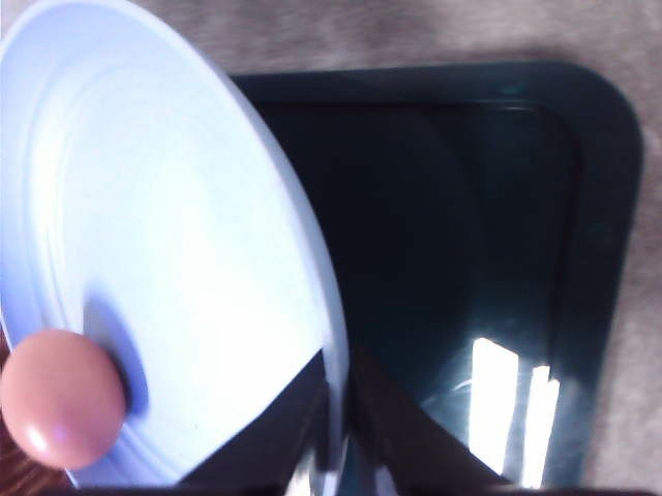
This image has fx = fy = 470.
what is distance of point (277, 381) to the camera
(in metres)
0.139 m.
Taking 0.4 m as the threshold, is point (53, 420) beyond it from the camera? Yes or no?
No.
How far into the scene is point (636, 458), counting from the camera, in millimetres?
121 mm.
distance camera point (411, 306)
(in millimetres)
143 mm.
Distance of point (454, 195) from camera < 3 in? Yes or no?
No.
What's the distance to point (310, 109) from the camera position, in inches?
5.9 in.
